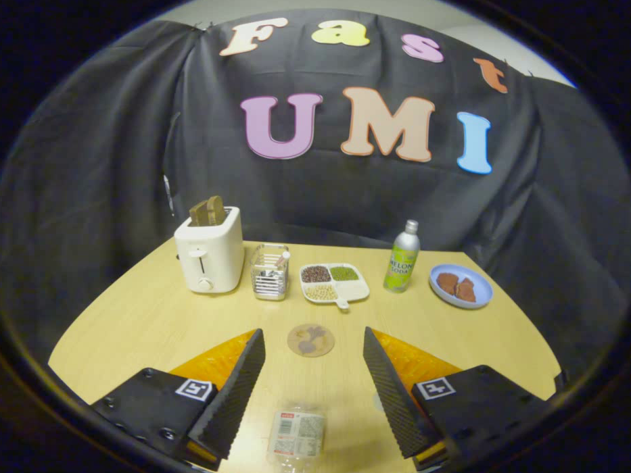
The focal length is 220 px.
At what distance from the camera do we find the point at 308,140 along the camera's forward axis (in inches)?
28.88

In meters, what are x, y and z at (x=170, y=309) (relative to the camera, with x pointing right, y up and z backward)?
(-0.322, -0.179, -0.385)

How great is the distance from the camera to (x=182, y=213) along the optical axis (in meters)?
0.842

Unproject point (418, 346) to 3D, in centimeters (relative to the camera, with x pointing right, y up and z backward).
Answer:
(19.1, -23.0, -32.9)

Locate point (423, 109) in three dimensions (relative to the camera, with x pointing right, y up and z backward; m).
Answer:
(0.405, 0.568, -0.635)

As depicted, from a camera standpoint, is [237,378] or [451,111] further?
[451,111]

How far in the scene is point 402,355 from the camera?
3.67 inches

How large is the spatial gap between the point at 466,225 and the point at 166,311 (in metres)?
1.072

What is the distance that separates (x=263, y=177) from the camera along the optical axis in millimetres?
802

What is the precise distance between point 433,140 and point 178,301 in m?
1.003

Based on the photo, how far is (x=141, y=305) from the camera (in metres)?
0.375

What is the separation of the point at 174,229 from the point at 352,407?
984 mm

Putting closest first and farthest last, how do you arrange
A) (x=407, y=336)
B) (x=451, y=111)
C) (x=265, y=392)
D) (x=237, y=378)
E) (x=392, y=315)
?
(x=237, y=378) → (x=265, y=392) → (x=407, y=336) → (x=392, y=315) → (x=451, y=111)

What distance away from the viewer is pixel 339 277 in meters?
0.536

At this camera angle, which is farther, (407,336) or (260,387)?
(407,336)

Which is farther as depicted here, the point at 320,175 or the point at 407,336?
the point at 320,175

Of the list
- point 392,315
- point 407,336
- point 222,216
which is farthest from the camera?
point 222,216

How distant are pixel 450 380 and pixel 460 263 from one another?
740mm

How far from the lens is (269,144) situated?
0.747 m

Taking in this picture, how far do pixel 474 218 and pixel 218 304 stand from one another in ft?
3.200

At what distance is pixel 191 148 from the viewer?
0.755 m

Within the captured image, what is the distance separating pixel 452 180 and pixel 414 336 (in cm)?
70.8

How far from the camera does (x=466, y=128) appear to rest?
63.7 cm
